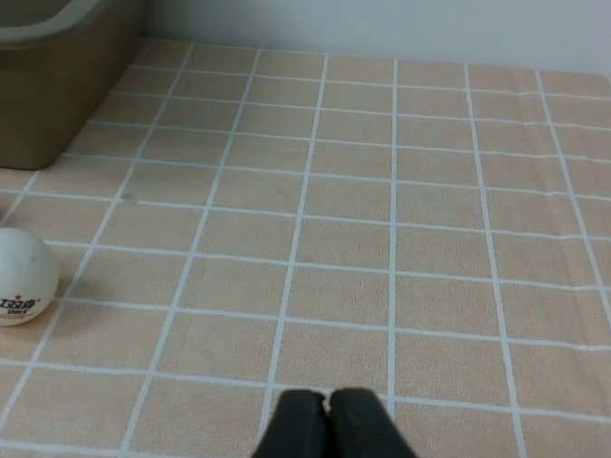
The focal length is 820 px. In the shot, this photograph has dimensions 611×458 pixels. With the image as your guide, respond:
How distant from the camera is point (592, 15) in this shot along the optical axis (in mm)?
553

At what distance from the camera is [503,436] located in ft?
1.014

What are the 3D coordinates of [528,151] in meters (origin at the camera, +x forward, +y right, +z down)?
(0.487, 0.131, -0.046)

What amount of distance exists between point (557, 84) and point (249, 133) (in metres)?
0.220

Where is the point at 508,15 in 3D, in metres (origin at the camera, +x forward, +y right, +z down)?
(0.560, 0.137, -0.145)

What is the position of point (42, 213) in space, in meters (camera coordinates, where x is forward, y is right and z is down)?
(0.415, -0.133, -0.008)

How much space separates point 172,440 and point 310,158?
0.214m

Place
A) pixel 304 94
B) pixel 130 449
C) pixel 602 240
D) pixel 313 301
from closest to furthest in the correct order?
pixel 130 449
pixel 313 301
pixel 602 240
pixel 304 94

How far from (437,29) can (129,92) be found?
0.708ft

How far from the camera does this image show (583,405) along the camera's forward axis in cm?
32.4

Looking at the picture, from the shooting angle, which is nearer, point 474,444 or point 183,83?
point 474,444

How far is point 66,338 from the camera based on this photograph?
1.121ft

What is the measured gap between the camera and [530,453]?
0.303 metres

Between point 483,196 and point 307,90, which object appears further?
point 307,90

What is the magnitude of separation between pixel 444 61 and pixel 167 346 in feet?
1.105

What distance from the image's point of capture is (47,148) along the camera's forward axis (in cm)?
43.8

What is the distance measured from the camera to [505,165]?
474 mm

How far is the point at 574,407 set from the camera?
0.323 metres

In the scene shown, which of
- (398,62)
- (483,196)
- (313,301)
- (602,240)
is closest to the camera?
(313,301)

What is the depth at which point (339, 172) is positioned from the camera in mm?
459

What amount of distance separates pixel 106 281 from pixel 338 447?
0.956 feet

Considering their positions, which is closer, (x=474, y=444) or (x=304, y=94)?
(x=474, y=444)

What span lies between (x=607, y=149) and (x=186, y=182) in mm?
250
